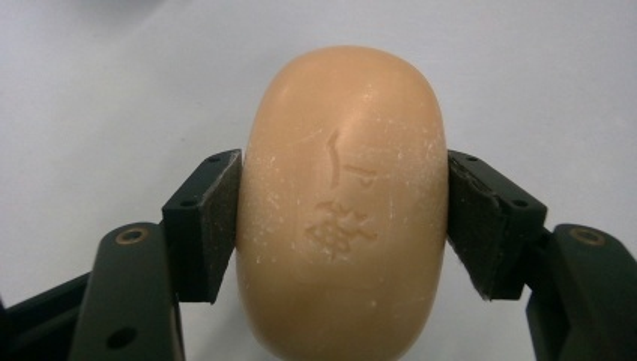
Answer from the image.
[request] Out of the spot at pixel [190, 48] and the spot at pixel [559, 288], which one is the farther away?
[reply] The spot at pixel [190, 48]
[request] Find the distance between the spot at pixel [190, 48] and the spot at pixel [531, 212]. Give it in inches.
[reply] 6.3 inches
[request] How far do you reckon the spot at pixel [50, 197] is from the spot at pixel [559, 288]? Give it in inches.
[reply] 7.3 inches
[request] distance from camera to the spot at pixel [310, 167]? Give it in inches.
[reply] 3.2 inches
[request] Tell me how far into the scene the spot at pixel [531, 212] sits, measured from the camera. Give it in inches.
[reply] 2.8 inches
